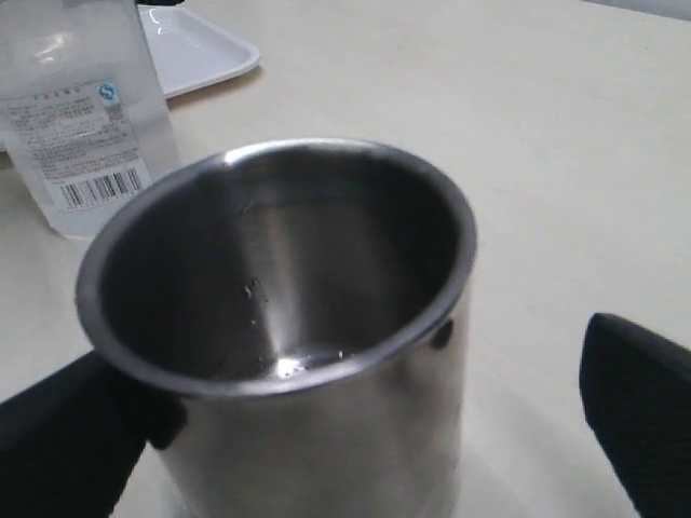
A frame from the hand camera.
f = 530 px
[INFO] depth reading for the surface at (186,133): 32 cm
[INFO] measured depth of the surface at (341,435): 8 cm
[INFO] the surface at (203,318) to the surface at (599,144) dist: 23 cm
[INFO] the surface at (203,318) range from camera: 13 cm
[INFO] measured distance the surface at (341,435) to the surface at (443,367): 2 cm
[INFO] depth to the surface at (443,367): 9 cm
[INFO] the surface at (324,407) distance from the surface at (186,133): 27 cm
